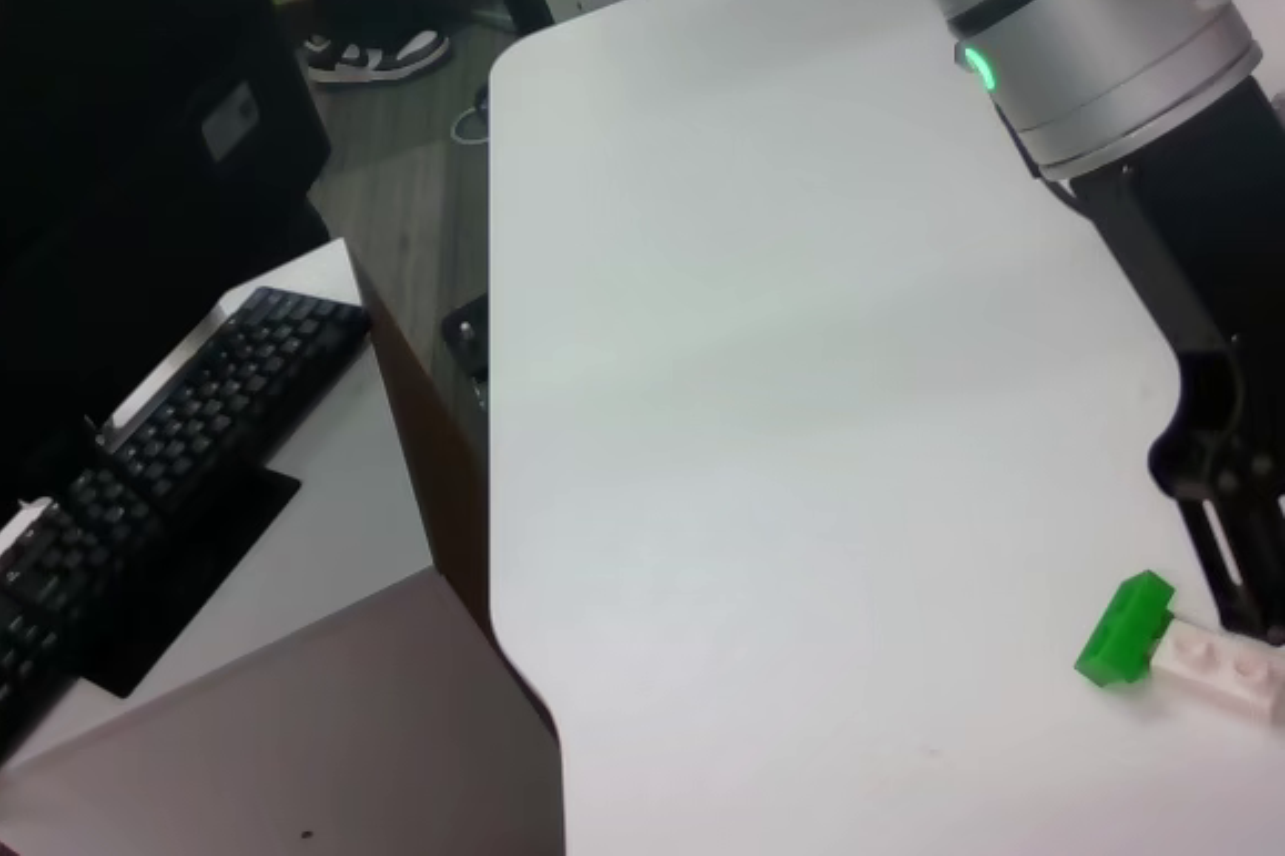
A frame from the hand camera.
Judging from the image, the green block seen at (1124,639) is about 34 millimeters long.
